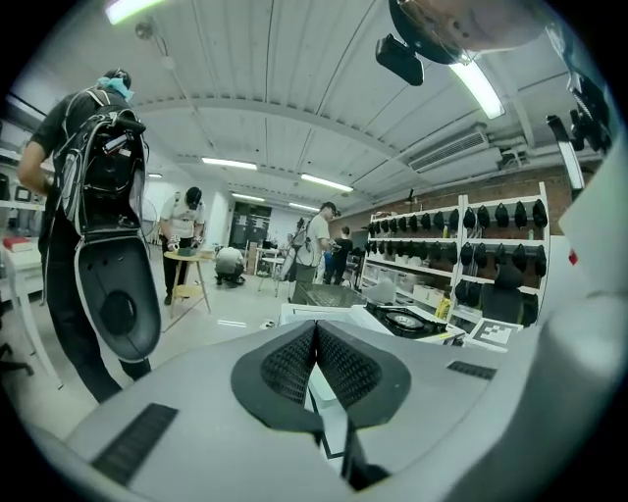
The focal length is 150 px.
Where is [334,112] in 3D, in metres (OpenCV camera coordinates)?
(0.294, -1.981, 1.675)

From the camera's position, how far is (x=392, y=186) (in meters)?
3.605

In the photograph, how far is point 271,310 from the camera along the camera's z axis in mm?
2256

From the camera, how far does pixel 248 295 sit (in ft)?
8.580

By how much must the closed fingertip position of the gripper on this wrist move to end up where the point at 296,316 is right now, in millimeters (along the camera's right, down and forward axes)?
(-73, 205, 433)

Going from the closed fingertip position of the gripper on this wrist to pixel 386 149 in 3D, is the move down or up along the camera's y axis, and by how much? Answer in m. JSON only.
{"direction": "up", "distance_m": 1.751}

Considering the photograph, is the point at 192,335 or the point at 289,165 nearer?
the point at 192,335

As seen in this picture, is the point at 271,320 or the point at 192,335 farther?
the point at 271,320

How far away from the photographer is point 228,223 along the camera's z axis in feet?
16.355

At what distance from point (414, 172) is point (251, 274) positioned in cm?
455.2

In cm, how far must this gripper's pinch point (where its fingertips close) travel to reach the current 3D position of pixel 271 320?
216.5

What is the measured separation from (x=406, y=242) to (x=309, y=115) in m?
2.570

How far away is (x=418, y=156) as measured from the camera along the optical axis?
2.115 m

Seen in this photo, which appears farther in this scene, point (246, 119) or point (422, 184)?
point (422, 184)

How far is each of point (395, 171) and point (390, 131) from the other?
120.8 cm

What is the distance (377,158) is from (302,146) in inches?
59.55

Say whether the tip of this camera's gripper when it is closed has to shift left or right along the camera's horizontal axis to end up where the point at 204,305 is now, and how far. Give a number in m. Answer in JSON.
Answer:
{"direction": "left", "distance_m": 1.631}

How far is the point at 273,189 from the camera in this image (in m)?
5.082

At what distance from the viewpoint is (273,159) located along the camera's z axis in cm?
323.6

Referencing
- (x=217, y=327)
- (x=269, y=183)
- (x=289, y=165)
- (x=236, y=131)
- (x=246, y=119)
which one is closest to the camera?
(x=217, y=327)

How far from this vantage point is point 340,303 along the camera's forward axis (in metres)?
1.189

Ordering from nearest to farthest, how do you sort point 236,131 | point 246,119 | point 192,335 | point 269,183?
1. point 192,335
2. point 246,119
3. point 236,131
4. point 269,183

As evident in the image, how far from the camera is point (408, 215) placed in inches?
93.04

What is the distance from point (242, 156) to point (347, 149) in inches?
100.19

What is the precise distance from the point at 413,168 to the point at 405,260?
1.674m

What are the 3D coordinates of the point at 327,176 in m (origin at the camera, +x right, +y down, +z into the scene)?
(0.373, -2.002, 3.840)

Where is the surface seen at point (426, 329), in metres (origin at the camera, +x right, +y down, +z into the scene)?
(0.355, 0.254, 0.368)
